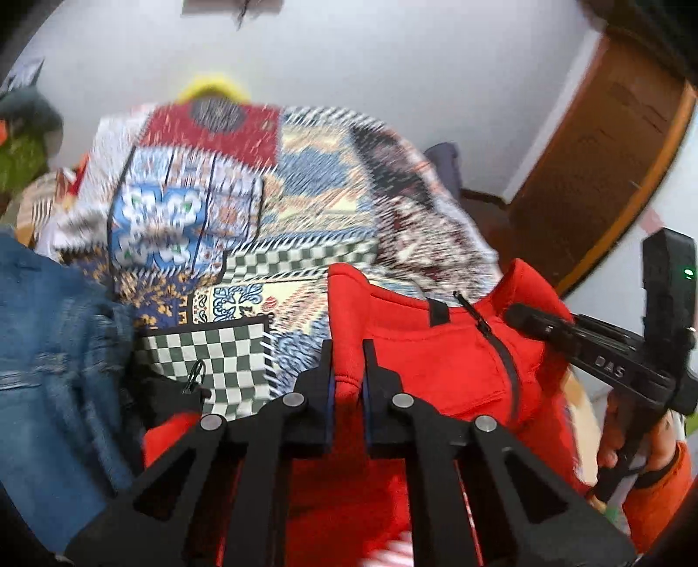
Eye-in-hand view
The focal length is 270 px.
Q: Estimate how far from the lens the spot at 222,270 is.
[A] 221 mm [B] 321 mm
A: B
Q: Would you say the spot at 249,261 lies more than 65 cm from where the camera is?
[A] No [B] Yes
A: A
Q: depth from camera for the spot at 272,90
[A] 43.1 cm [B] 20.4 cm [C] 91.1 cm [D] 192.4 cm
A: C
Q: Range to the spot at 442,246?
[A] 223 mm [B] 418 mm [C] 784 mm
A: B
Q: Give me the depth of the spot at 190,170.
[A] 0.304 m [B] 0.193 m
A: A
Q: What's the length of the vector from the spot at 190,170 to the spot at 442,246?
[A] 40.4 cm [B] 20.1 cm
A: A
